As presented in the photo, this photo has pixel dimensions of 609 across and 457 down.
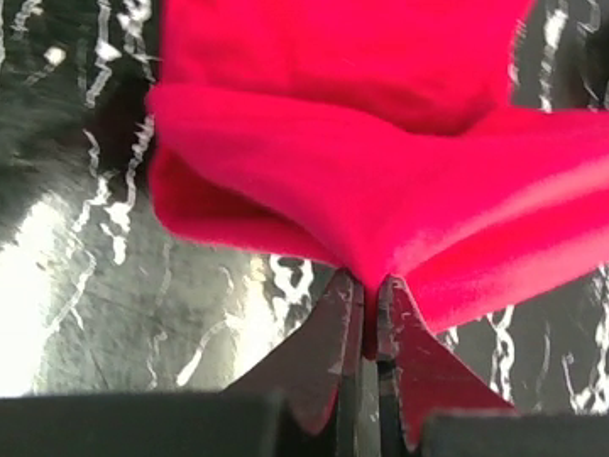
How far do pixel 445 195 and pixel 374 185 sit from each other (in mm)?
19

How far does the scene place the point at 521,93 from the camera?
1.400 ft

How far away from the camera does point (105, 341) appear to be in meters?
0.307

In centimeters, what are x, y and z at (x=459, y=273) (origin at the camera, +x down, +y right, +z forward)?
(1.3, 4.5, 18.7)

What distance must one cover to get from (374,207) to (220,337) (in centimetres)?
19.2

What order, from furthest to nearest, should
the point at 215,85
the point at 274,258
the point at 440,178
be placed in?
the point at 274,258
the point at 215,85
the point at 440,178

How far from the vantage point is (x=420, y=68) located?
36.1cm

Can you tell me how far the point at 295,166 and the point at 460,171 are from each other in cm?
4.8

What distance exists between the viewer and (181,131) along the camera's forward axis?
24.6 centimetres

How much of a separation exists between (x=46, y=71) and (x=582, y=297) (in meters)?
0.403

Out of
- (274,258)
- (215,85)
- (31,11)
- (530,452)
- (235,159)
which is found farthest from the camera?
(274,258)

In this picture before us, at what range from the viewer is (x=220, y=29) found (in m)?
0.304

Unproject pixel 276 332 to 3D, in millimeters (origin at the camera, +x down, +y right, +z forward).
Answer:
(54, -14, 353)

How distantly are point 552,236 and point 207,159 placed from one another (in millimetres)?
116

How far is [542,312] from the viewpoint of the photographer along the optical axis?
0.468m

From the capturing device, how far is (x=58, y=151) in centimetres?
28.5

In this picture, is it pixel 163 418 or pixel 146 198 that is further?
pixel 146 198

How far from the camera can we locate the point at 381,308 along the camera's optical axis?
11.9 cm

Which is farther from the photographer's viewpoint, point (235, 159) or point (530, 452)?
point (235, 159)

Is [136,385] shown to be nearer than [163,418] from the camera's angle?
No

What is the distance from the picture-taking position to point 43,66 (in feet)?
0.910

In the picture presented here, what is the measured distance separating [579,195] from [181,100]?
6.19 inches

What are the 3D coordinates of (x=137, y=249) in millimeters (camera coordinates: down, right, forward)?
(9, -74, 308)
